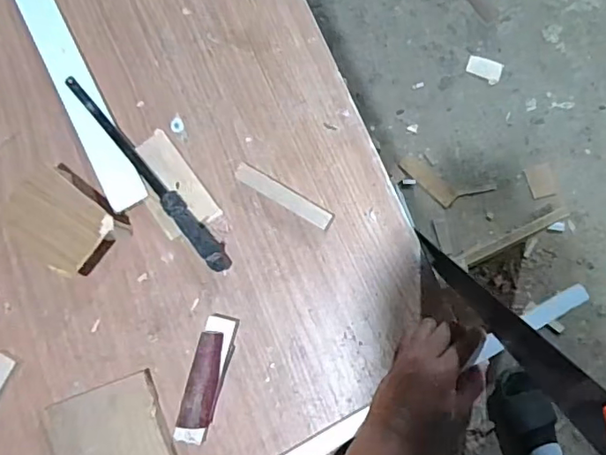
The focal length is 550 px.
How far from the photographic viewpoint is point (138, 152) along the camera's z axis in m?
0.672

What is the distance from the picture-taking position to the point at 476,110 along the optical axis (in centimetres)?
135.3

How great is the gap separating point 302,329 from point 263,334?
4.3 cm

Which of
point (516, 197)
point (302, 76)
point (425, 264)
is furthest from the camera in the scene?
point (516, 197)

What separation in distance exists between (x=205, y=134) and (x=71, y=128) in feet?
0.527

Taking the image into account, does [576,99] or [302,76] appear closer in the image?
[302,76]

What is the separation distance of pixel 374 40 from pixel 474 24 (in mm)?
264

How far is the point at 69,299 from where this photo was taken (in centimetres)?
66.7

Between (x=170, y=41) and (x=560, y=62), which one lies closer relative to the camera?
(x=170, y=41)

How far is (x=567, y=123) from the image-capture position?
1303 mm

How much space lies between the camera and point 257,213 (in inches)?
25.30

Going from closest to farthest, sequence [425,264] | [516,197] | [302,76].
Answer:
[425,264] < [302,76] < [516,197]

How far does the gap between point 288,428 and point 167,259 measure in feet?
0.761

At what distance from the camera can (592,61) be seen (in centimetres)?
130.7

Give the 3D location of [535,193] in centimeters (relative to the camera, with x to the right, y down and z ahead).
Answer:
(57.7, -8.3, 129.1)

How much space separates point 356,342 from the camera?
600 millimetres

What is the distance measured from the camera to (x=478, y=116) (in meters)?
1.350

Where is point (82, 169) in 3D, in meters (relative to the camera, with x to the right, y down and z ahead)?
(-0.257, -0.070, 0.691)

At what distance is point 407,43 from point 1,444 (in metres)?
1.200

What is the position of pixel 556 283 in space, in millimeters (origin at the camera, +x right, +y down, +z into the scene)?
(606, 133, 1247)

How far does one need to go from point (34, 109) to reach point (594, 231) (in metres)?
1.173

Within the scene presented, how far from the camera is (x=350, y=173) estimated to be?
0.629m

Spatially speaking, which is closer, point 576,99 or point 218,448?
point 218,448
